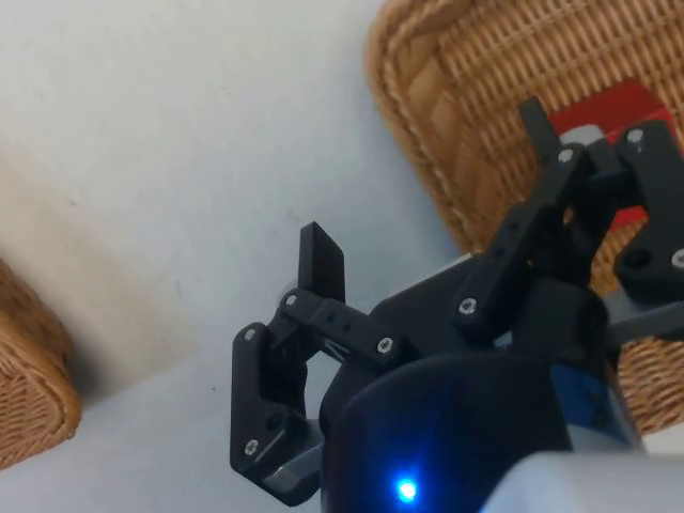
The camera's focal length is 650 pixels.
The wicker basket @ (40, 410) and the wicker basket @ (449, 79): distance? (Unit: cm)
34.5 cm
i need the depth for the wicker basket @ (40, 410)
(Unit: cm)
44.8 cm
